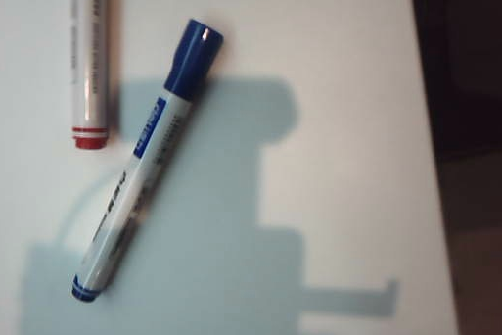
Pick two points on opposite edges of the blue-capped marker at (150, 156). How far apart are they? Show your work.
Actual size ≈ 14.3 cm
Endpoints: (86, 302), (209, 26)
Size in the image = sqrt((209 - 86)^2 + (302 - 26)^2) = 302 px
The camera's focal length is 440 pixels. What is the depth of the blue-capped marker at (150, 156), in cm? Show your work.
Distance = focal length * actual size / size in the image = 440 * 14.3 / 302 = 20.8 cm
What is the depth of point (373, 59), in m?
0.192
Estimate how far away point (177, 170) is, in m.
0.217
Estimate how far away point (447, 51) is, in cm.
18.7
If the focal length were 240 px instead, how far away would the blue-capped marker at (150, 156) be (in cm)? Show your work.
Distance = focal length * actual size / size in the image = 240 * 14.3 / 302 = 11.4 cm
